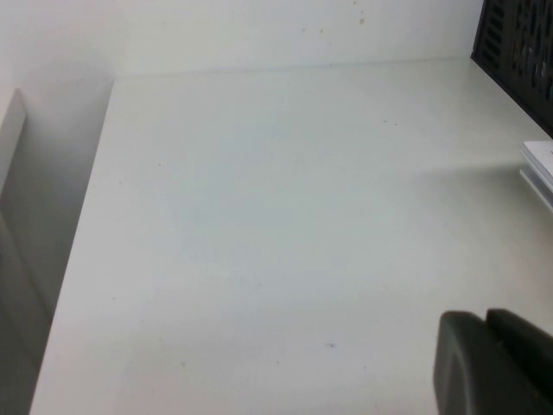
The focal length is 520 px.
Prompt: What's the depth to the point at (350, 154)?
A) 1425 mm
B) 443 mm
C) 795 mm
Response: B

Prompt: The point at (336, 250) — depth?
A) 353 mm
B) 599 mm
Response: A

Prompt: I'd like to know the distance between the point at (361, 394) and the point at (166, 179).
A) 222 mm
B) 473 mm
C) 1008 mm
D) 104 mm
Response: A

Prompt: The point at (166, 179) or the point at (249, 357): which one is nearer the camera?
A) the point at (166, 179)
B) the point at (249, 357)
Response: B

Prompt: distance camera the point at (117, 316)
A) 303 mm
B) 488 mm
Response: A

